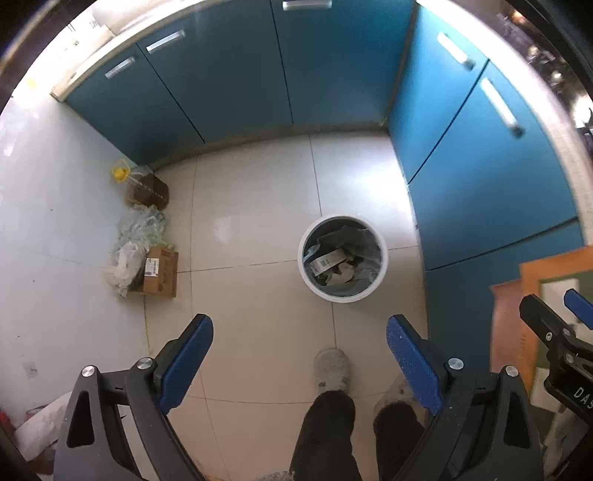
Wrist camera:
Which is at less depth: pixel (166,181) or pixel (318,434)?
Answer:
That's pixel (318,434).
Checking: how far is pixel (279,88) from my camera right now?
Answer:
Approximately 64.8cm.
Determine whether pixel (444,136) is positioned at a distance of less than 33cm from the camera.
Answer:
No
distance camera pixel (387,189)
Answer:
About 88.8cm.
